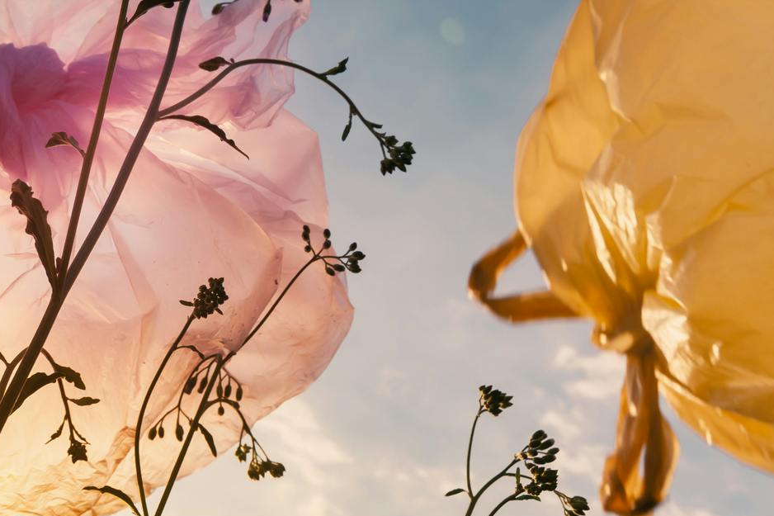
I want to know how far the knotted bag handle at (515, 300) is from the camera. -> about 634 millimeters
